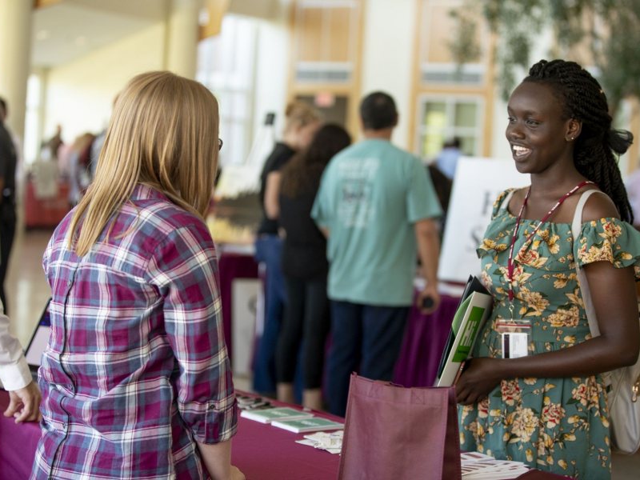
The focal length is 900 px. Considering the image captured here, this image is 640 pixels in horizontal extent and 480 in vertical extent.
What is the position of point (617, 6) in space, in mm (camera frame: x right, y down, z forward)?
(3156, -2476, 9582)

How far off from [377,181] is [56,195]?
41.5 ft

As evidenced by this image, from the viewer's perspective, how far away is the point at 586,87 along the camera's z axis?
1.83 metres

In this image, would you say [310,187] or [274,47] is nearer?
[310,187]

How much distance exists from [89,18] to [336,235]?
15.4 m

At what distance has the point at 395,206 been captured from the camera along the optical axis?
3.86 metres

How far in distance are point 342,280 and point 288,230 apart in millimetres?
572

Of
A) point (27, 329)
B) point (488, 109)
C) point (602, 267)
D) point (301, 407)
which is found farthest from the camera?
point (488, 109)

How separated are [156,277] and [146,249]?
5 centimetres

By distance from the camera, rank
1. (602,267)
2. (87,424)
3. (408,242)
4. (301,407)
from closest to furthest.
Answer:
(87,424), (602,267), (301,407), (408,242)

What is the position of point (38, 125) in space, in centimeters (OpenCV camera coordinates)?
(-797, -324, 2563)

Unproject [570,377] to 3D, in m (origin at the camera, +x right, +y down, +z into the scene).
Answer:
(0.50, 0.27, 1.80)

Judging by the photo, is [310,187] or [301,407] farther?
[310,187]

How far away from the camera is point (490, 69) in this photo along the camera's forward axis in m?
19.0

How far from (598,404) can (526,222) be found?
0.40 m

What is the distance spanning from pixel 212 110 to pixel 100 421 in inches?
20.7

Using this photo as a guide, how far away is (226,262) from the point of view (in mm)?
5353

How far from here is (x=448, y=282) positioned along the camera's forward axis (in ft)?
16.3

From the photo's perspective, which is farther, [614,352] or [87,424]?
[614,352]

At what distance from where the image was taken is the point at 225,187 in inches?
277

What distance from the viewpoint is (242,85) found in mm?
21455

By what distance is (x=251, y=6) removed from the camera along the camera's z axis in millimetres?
20217

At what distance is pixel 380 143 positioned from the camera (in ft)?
12.9
